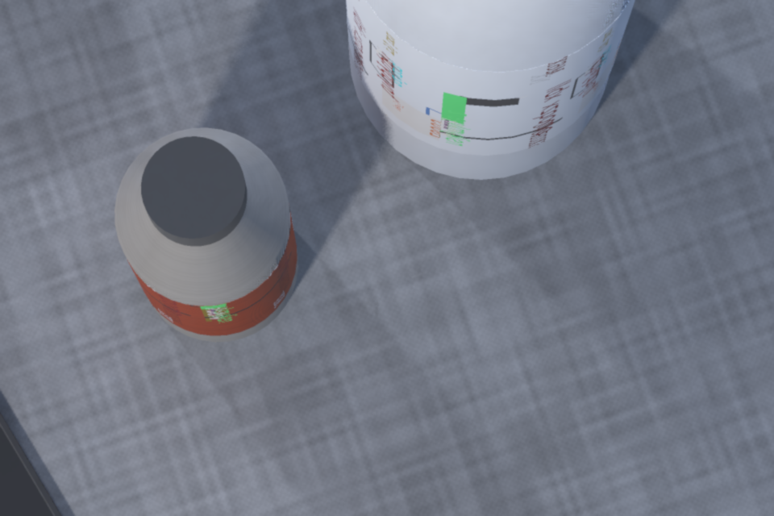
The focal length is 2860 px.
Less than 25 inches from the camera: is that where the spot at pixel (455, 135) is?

No

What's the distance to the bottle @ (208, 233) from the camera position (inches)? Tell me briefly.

32.3 inches or so.

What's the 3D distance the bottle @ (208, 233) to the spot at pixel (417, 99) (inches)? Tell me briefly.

It's about 3.4 inches.

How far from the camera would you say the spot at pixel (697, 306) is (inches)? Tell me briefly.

Estimated at 37.4 inches.

